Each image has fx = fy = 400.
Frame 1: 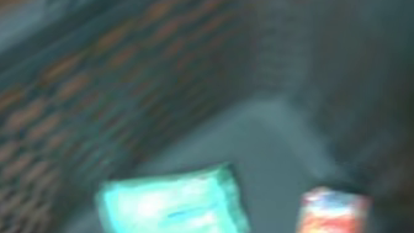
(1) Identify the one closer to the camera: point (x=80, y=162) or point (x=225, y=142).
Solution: point (x=80, y=162)
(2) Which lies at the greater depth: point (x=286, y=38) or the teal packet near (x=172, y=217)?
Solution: the teal packet near (x=172, y=217)
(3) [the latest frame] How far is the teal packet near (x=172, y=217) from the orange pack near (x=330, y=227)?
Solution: 16.5 cm
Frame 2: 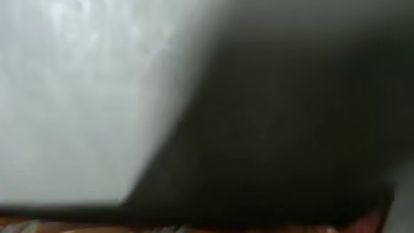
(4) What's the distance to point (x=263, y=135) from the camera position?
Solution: 7.9 cm
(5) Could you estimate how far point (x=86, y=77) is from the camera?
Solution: 8.5 cm
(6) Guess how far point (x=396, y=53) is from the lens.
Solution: 6.3 cm
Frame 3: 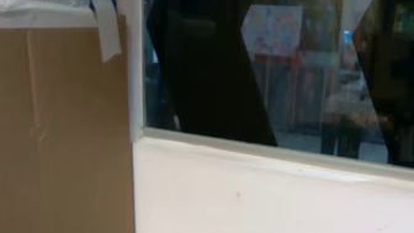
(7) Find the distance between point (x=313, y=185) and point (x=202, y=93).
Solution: 27.5 cm
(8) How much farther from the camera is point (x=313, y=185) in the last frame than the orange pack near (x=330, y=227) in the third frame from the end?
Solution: 28.2 cm
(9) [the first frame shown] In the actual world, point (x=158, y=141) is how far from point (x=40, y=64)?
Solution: 18.2 cm
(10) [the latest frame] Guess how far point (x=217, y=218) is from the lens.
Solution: 77.2 cm
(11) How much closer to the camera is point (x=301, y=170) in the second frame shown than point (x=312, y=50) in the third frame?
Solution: 59.3 cm
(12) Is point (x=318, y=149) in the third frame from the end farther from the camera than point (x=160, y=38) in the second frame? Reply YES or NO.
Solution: YES
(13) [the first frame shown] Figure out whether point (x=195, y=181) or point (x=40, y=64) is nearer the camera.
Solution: point (x=40, y=64)
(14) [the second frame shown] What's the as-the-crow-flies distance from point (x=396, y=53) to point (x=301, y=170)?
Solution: 3.0 cm
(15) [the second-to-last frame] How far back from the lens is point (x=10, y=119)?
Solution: 9.8 cm
